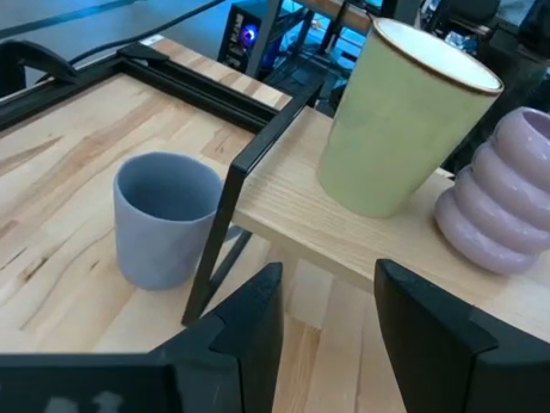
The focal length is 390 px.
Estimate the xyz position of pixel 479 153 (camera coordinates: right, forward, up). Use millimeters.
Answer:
(148, 274, 39)

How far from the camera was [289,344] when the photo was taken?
0.362m

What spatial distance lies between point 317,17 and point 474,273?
330.5 cm

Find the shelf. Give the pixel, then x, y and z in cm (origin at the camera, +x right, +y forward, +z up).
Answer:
[384,232], at (8.3, 28.8, -1.9)

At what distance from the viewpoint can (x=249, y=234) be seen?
449 mm

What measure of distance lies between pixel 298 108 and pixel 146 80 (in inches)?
15.34

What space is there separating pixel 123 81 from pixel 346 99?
17.52 inches

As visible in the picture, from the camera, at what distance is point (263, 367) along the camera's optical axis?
0.073 m

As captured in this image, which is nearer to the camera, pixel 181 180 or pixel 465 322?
pixel 465 322

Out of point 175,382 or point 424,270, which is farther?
point 424,270

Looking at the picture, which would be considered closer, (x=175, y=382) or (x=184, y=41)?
(x=175, y=382)

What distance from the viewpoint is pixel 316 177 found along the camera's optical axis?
0.309m

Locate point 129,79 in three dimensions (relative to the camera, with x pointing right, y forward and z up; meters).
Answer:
(-0.224, 0.606, 0.196)

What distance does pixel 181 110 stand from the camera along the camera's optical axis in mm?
594

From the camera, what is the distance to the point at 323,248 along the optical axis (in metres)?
0.252

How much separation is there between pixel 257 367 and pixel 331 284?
1.243 feet

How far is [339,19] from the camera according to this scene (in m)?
1.697

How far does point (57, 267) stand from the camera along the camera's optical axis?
34.1 cm
